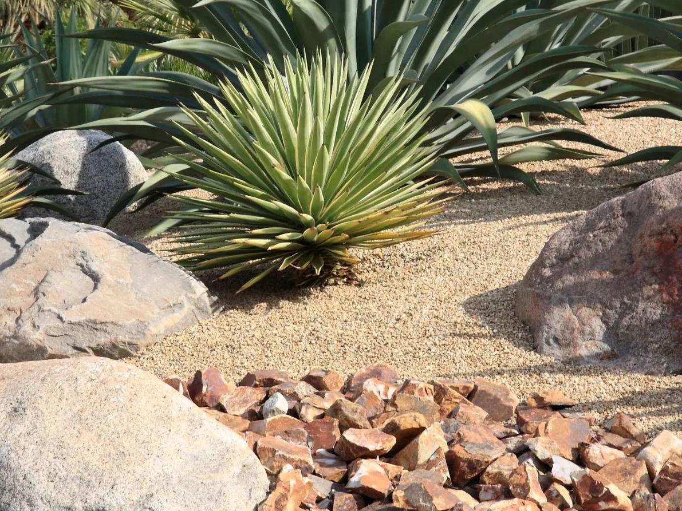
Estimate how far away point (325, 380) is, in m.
3.400
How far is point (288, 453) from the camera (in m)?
2.889
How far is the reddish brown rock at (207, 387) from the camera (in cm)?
334.8
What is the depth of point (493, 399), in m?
3.180
